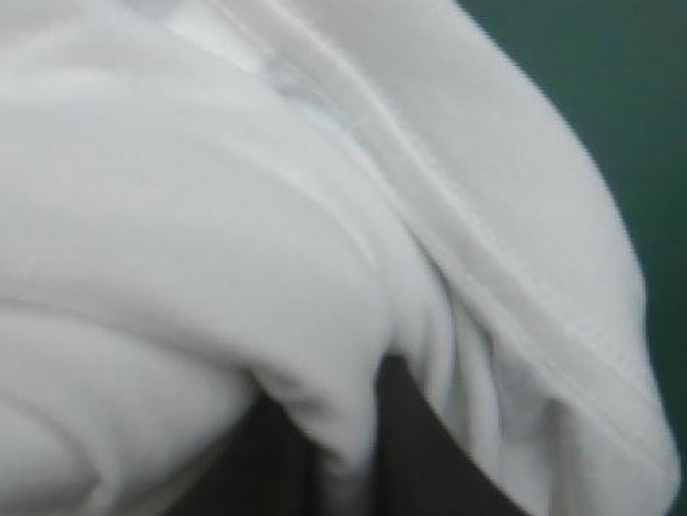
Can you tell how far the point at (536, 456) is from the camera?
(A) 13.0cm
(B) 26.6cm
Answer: A
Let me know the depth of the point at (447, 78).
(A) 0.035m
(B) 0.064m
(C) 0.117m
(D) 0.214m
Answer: C
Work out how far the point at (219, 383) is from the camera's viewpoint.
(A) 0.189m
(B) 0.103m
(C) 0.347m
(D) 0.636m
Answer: B
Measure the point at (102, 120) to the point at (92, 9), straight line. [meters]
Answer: 0.017m.
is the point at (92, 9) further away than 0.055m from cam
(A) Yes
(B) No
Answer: A
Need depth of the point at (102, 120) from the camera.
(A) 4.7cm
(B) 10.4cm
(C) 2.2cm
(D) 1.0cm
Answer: B
